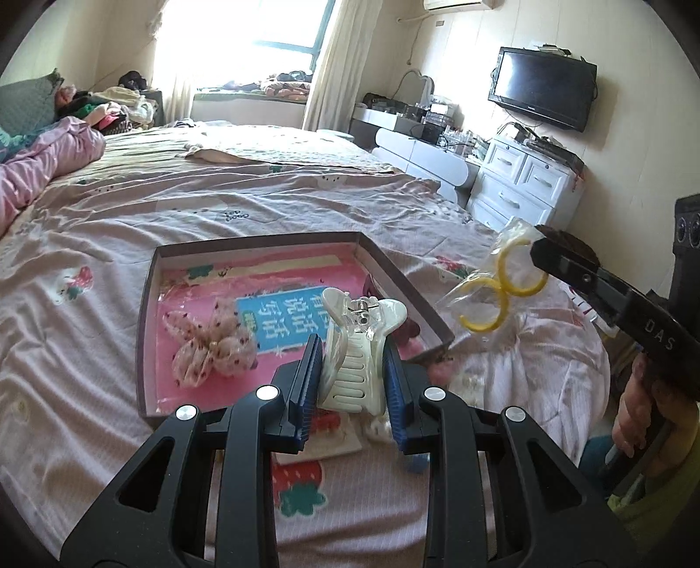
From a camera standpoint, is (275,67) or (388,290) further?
(275,67)

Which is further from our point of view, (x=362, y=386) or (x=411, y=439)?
(x=362, y=386)

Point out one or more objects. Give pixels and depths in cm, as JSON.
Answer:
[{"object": "spotted fabric bow", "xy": [210, 350], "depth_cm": 20.3}, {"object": "shallow dark-rimmed box", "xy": [263, 239], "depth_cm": 34.6}]

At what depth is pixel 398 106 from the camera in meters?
2.399

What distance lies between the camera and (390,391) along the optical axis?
8.7 centimetres

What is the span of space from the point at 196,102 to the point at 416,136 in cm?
215.4

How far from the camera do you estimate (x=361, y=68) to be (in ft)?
7.228

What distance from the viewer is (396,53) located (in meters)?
2.213

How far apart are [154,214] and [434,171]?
1.670 metres

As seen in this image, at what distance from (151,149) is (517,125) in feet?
6.657

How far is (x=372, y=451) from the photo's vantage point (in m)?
0.186

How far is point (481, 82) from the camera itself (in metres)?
1.508

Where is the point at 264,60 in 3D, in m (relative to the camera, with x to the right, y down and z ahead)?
(-0.960, -2.476, 2.189)

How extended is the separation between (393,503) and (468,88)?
2.468 meters

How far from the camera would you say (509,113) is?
4.521 ft

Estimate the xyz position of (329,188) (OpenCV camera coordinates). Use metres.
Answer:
(-0.049, -0.224, 0.649)

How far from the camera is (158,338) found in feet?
0.710

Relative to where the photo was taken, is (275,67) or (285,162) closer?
(285,162)
